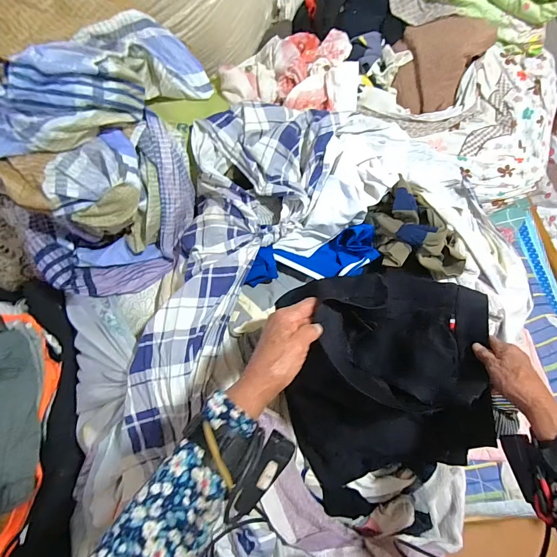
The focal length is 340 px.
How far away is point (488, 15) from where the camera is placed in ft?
2.535

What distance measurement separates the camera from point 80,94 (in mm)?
551

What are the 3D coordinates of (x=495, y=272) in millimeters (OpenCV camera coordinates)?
(431, -14, 619)

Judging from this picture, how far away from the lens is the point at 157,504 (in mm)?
294

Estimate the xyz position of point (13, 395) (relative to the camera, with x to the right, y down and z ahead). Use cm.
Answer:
(-50.6, 22.1, 73.3)

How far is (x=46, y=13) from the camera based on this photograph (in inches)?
23.03

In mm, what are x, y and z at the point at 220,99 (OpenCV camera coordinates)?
(-126, -409, 759)

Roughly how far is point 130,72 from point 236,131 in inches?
8.26

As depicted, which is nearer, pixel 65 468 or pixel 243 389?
pixel 243 389

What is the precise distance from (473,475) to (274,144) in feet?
2.628

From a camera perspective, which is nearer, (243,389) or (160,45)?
(243,389)

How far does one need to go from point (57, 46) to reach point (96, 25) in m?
0.091

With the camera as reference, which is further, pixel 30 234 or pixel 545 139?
pixel 545 139

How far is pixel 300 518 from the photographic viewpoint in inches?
23.63

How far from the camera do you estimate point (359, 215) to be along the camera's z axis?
63.3cm

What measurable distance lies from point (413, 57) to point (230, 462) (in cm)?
90.6

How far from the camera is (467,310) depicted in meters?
0.510

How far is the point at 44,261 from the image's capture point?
67.8 cm

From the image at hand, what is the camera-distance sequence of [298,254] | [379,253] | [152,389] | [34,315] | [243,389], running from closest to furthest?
[243,389] → [152,389] → [379,253] → [298,254] → [34,315]

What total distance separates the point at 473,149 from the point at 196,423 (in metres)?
0.875

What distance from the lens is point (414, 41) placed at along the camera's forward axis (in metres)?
0.761

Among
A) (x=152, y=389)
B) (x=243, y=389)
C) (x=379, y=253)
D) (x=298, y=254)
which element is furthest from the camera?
(x=298, y=254)

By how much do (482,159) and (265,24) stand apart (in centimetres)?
73.8
